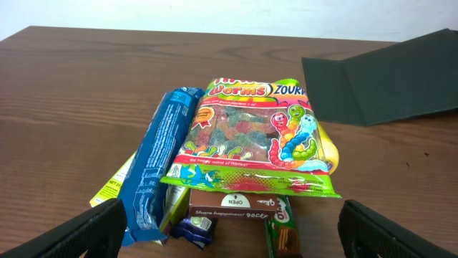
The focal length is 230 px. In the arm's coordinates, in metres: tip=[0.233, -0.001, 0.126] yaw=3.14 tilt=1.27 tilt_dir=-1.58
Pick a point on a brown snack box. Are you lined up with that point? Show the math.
Brown snack box: at (212, 204)
Going straight down, the gripper lands: below the picture
Offset right in the picture ≈ -0.012 m
Offset up in the picture ≈ 0.050 m
Picture right, in the arm's axes = (cos(yaw), sin(yaw)) = (cos(3.14), sin(3.14)) = (-1.000, 0.002)
Picture up, in the arm's axes = (-sin(yaw), cos(yaw)) = (-0.002, -1.000)
Move = offset right × picture right + offset up × picture up = -0.012 × (-1.000, 0.002) + 0.050 × (-0.002, -1.000) = (0.012, -0.050) m
Target = tip + move = (0.233, -0.001) + (0.012, -0.050) = (0.245, -0.051) m
Length of the move = √(0.012² + (-0.050)²) = 0.051 m
Lined up (within 0.02 m)? 0.051 ≥ 0.02, so no
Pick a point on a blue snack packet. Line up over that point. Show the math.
Blue snack packet: at (142, 193)
Going straight down, the gripper lands: below the picture
Offset right in the picture ≈ -0.067 m
Offset up in the picture ≈ 0.052 m
Picture right, in the arm's axes = (cos(yaw), sin(yaw)) = (cos(3.14), sin(3.14)) = (-1.000, 0.002)
Picture up, in the arm's axes = (-sin(yaw), cos(yaw)) = (-0.002, -1.000)
Move = offset right × picture right + offset up × picture up = -0.067 × (-1.000, 0.002) + 0.052 × (-0.002, -1.000) = (0.067, -0.052) m
Target = tip + move = (0.233, -0.001) + (0.067, -0.052) = (0.300, -0.053) m
Length of the move = √(0.067² + (-0.052)²) = 0.085 m
Lined up before moving (within 0.02 m)? 0.085 ≥ 0.02, so no
